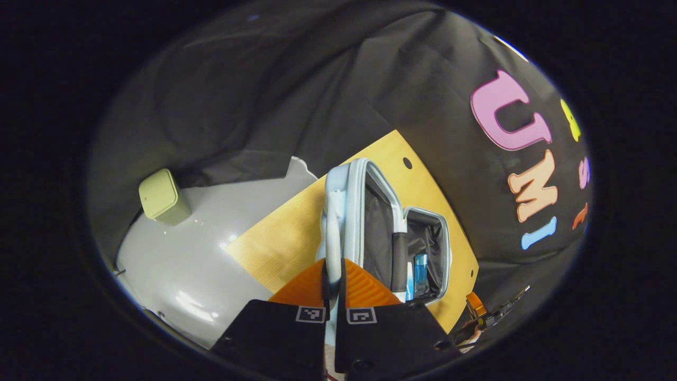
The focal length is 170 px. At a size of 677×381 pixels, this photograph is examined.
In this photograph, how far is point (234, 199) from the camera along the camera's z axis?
0.857 metres

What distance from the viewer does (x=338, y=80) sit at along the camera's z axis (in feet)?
1.932

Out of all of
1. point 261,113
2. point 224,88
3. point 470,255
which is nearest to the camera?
point 224,88

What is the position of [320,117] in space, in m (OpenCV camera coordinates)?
(-0.099, -0.465, 0.807)

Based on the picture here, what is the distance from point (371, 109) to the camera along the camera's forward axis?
0.667 metres

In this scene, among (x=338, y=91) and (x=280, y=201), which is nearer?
(x=338, y=91)

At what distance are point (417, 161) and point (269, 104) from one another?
26.82 inches

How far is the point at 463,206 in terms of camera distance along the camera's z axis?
0.658m

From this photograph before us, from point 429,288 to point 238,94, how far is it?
91.6 centimetres

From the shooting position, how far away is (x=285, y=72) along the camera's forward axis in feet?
1.289

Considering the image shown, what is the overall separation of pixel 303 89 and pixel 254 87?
0.766ft

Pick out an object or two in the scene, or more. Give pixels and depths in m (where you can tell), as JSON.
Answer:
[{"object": "lid handle", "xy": [332, 233]}, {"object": "suitcase", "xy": [394, 233], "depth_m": 0.344}]

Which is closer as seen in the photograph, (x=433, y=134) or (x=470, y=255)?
(x=433, y=134)

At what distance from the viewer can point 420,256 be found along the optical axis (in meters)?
0.419

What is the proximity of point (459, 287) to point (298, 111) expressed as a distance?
4.247ft

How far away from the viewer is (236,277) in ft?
2.267

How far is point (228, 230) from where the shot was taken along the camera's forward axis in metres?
0.775

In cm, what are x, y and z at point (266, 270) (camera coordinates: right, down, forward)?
(-12.3, 14.6, 24.1)
